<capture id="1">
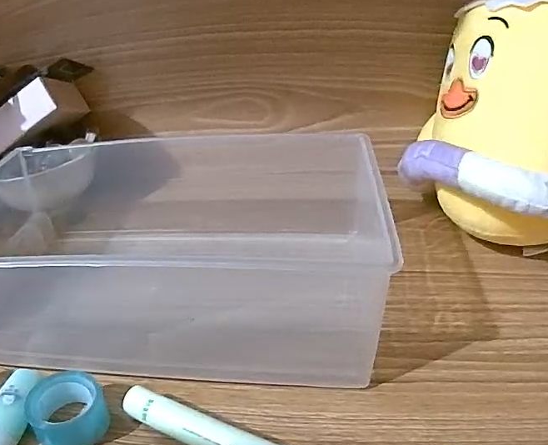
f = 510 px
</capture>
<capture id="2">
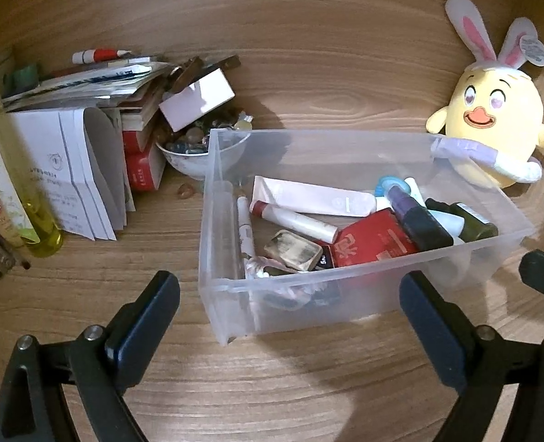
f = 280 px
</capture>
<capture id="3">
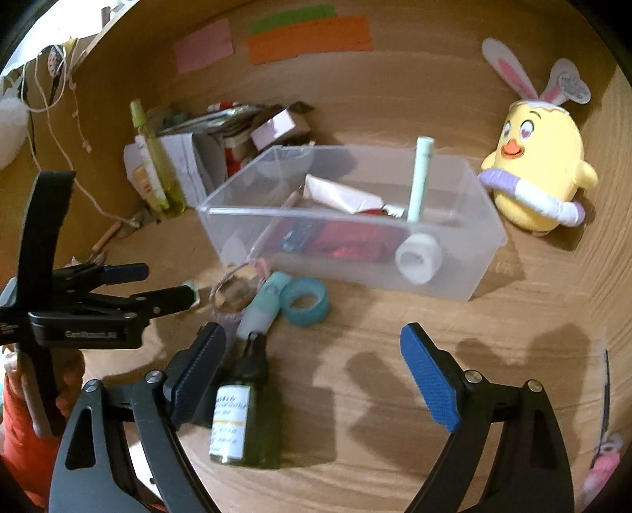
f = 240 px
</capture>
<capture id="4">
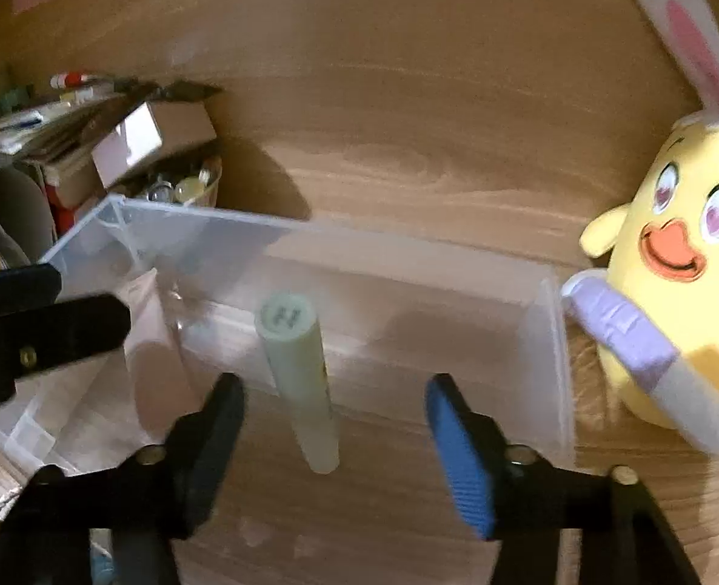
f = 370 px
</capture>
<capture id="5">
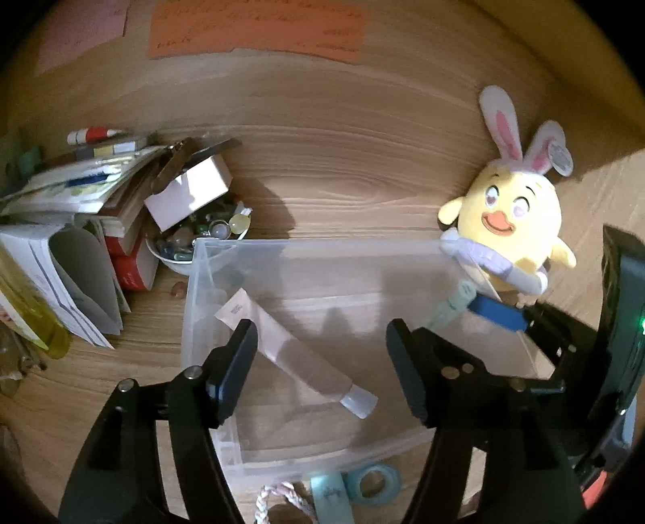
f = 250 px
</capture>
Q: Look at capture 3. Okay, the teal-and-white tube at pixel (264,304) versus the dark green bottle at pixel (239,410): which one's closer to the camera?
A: In the depth comparison of the teal-and-white tube at pixel (264,304) and the dark green bottle at pixel (239,410), the closer one is the dark green bottle.
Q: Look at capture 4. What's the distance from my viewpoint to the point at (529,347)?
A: The point at (529,347) appears at a camera distance of 0.160m.
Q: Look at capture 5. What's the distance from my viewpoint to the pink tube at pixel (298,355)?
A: In camera coordinates, the pink tube at pixel (298,355) has a depth of 0.178m.
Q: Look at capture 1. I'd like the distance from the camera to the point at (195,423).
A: The range from the camera to the point at (195,423) is 0.204m.
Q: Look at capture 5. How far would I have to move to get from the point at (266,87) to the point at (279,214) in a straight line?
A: As the crow flies, the point at (266,87) to the point at (279,214) is 0.154m.
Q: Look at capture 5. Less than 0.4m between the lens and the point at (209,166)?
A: Yes.
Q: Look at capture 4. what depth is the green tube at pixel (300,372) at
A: Looking through the camera, the green tube at pixel (300,372) is about 0.092m away.
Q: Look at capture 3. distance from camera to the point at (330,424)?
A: The distance from the camera to the point at (330,424) is 0.132m.
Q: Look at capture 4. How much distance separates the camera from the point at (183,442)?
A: The point at (183,442) appears at a camera distance of 0.078m.
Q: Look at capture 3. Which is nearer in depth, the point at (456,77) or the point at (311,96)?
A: Out of the point at (456,77) and the point at (311,96), closest to the camera is the point at (456,77).
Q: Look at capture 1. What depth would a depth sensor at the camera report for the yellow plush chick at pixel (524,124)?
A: The depth of the yellow plush chick at pixel (524,124) is 0.279m.
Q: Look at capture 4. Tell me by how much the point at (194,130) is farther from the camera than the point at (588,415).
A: The camera's distance to the point at (194,130) is greater than its distance to the point at (588,415) by 0.059m.
